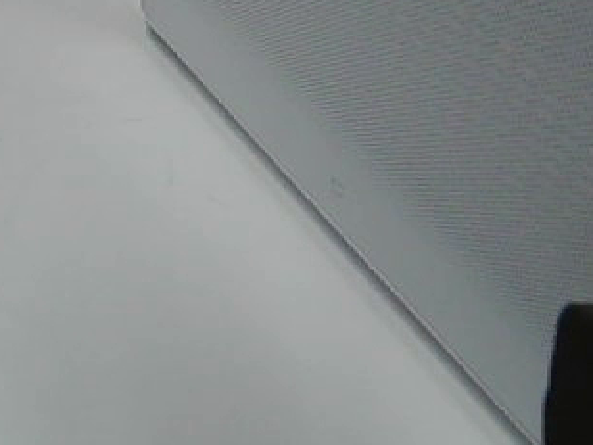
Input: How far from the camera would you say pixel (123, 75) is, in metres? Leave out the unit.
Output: 0.506
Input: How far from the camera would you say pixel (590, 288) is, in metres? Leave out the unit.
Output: 0.322
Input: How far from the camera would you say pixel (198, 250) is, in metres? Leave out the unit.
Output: 0.438
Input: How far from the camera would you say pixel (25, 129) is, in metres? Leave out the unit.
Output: 0.475
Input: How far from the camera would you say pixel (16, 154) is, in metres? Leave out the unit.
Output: 0.464
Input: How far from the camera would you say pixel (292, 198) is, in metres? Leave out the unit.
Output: 0.463
